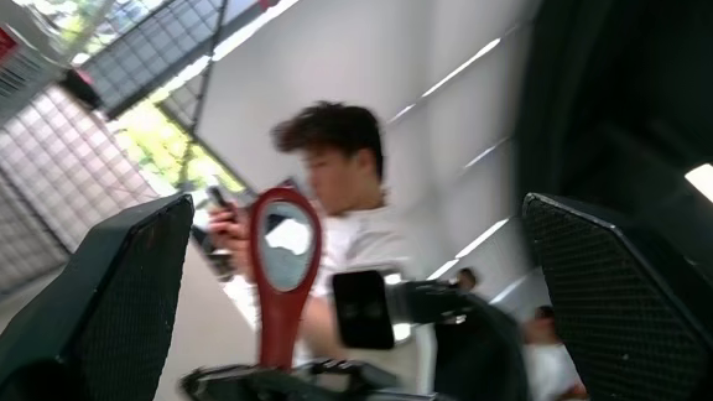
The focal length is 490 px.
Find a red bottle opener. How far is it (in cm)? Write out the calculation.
Pixel: (285, 274)
Endpoints: (285, 188), (285, 369)
Apparent span = 369 − 188 = 181 px
Physical span ≈ 7.6 cm
Distance = focal length × physical span / apparent span = 490 × 7.6 / 181 = 20.6 cm
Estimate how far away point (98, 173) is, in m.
0.495
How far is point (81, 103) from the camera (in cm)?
63.4
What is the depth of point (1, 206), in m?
0.291
